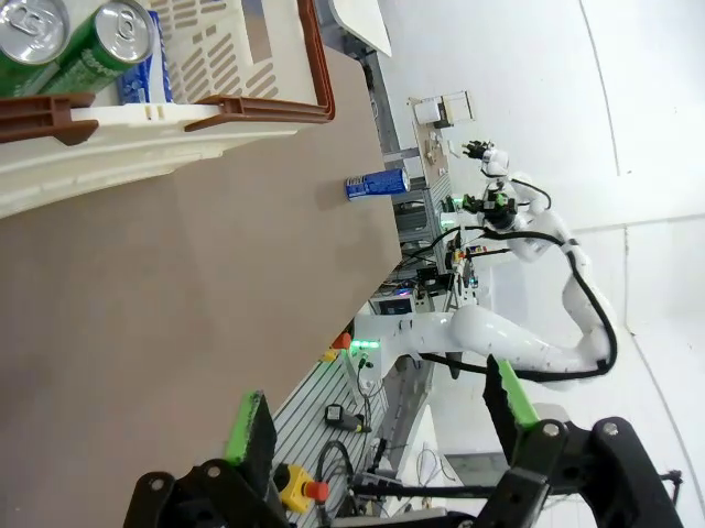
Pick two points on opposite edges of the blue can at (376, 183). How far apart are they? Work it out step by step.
Actual size ≈ 13.4 cm
Edge pixels: (346, 188), (409, 179)
Size in pixels = sqrt((409 - 346)^2 + (188 - 179)^2) = 64 px
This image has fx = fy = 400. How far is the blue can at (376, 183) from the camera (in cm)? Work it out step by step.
Distance = focal length * actual size / size in pixels = 400 * 13.4 / 64 = 83.8 cm
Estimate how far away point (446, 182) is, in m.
3.20
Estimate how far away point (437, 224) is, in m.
2.65
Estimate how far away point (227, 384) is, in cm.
45.1
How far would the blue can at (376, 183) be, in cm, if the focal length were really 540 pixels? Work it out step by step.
Distance = focal length * actual size / size in pixels = 540 * 13.4 / 64 = 113.1 cm
